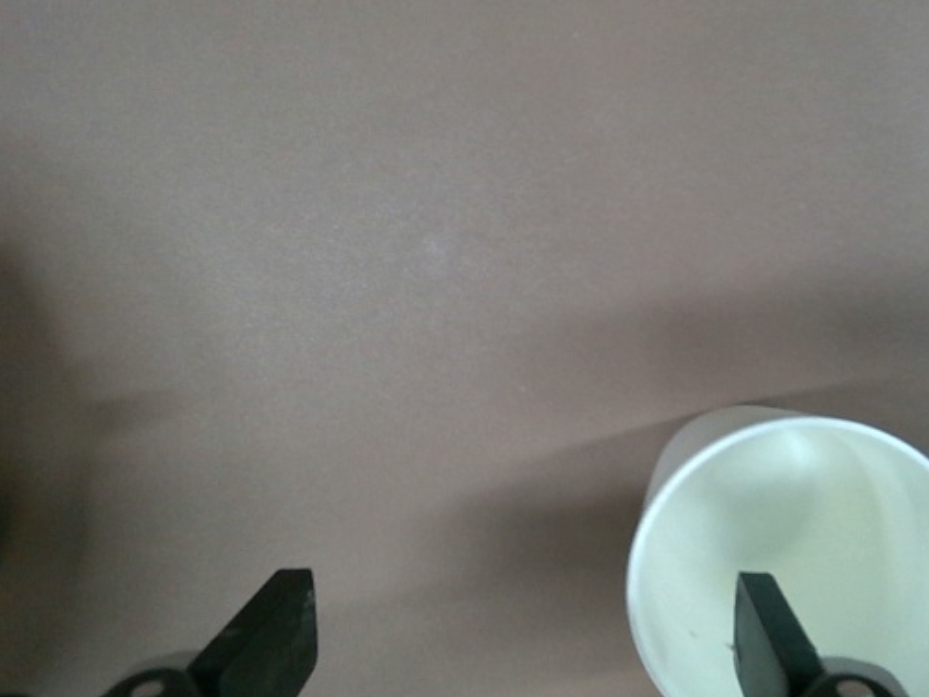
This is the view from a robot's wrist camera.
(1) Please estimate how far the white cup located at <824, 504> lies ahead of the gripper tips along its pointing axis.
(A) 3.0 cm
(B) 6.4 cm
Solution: (B)
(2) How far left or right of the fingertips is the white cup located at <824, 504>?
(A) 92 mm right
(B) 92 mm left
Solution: (A)
